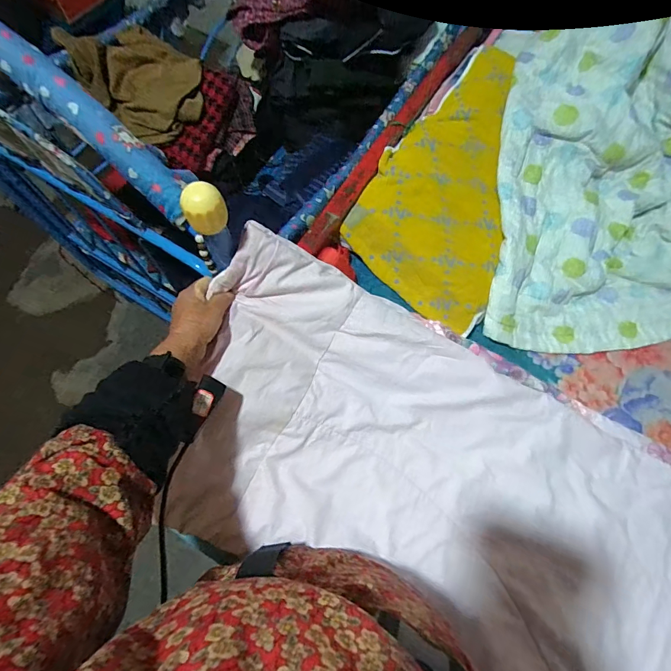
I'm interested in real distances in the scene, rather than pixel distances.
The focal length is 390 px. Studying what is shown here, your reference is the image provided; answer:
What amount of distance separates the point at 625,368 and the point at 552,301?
176 millimetres

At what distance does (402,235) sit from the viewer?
63.6 cm

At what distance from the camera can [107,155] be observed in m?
0.42

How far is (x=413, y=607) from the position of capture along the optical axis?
0.30m

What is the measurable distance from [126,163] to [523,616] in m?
0.70

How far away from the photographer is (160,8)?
3.126 ft

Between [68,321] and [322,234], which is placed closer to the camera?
[322,234]

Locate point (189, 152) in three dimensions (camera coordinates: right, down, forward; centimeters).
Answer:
(-34.2, -42.7, 91.6)

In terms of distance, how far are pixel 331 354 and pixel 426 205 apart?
31.2cm

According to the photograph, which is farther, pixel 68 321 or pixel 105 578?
pixel 68 321

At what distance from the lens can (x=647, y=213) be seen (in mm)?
767

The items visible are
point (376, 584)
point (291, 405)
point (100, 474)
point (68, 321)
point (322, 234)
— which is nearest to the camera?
point (100, 474)

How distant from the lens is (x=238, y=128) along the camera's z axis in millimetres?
976

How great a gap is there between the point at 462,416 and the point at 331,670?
423 millimetres

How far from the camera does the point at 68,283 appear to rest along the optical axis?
50.40 inches

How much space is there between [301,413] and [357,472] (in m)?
0.11

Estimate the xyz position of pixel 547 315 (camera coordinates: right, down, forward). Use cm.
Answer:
(37.4, -3.5, 69.3)

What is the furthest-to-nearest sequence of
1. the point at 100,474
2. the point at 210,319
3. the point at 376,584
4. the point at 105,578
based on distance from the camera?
the point at 210,319, the point at 376,584, the point at 100,474, the point at 105,578

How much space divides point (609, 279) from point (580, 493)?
1.373 ft

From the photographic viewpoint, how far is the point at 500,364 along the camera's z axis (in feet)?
2.00

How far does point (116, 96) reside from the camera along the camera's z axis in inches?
34.63

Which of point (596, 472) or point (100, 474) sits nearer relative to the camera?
point (100, 474)

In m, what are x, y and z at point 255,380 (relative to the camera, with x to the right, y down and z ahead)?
(-0.102, 0.057, 0.500)
